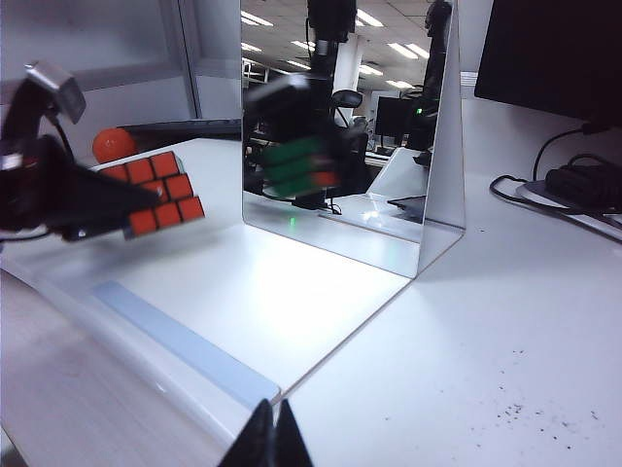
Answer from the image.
Taking depth into account, the spot at pixel column 207, row 422 and the spot at pixel column 150, row 45 are 883 mm apart.
The actual distance between the spot at pixel column 258, row 295 and the spot at pixel column 144, row 337 is close to 83 mm.
The distance between the lens and the spot at pixel column 144, row 337 is 295 mm.
From the lens, the spot at pixel column 258, row 295 is about 334 mm away.
